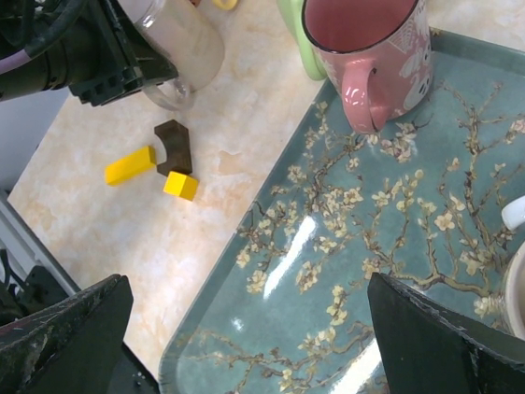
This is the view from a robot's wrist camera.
Looking at this image, is the tray @ x=384, y=201 to the left of the gripper? Reply YES or NO.
Answer: NO
is the robot hand on the right or left of the pink mug in this shot?
Answer: left
Image-space vertical direction needed to move the tray @ x=384, y=201 onto the pink mug: up or down?
Answer: up
